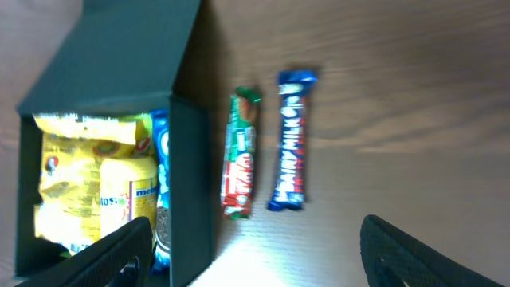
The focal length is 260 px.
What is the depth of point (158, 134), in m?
0.282
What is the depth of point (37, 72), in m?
0.391
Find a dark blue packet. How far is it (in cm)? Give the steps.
Pixel: (296, 80)
Edges: (287, 208), (297, 70)
Size in pixels = √((297 − 287)² + (208 − 70)²) = 138 px
Actual size ≈ 14.1 cm
Depth = focal length × actual size ÷ size in pixels = 260 × 14.1 ÷ 138 = 26.6 cm
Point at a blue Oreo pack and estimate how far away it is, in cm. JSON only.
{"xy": [160, 115], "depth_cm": 28.7}
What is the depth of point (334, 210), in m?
0.266
